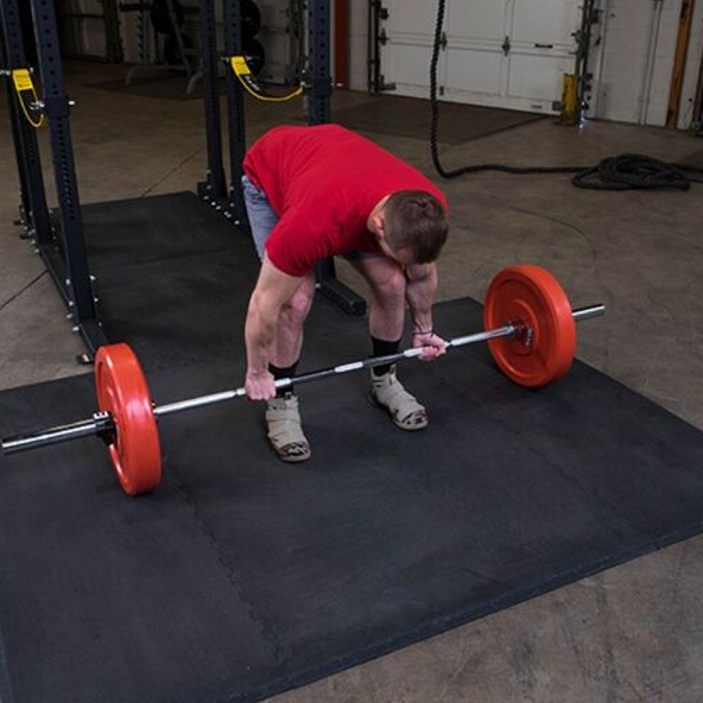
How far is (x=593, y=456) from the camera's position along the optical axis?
7.36ft

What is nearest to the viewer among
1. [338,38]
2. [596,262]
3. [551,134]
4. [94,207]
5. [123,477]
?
[123,477]

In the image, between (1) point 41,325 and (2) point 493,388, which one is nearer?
(2) point 493,388

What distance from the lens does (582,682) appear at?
1594 millimetres

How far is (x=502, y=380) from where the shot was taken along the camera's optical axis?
2.64m

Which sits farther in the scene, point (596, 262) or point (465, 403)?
point (596, 262)

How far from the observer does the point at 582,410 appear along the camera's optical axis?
2.47 m

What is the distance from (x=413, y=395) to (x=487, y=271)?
1218 millimetres

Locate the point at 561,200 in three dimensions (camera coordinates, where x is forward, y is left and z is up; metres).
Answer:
(4.59, -1.18, 0.85)

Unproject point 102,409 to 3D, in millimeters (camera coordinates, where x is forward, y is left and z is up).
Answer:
(2117, 645, -150)

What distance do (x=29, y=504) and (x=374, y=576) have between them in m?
0.89

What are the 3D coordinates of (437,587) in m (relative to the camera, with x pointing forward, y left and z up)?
(1.79, -0.19, -0.51)

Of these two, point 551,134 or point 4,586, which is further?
point 551,134

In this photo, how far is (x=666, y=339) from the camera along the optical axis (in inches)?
117

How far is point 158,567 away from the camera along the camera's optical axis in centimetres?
185

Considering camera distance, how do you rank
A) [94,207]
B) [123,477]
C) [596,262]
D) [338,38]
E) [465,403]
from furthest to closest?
1. [338,38]
2. [94,207]
3. [596,262]
4. [465,403]
5. [123,477]

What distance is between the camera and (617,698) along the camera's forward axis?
156 cm

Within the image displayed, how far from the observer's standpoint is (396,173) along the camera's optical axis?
1.85 meters

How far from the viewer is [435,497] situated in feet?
6.83

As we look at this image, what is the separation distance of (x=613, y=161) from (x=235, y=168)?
7.76 feet

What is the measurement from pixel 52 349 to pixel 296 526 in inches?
53.9

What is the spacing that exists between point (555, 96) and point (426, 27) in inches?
54.8

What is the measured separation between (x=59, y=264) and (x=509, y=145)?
11.4ft
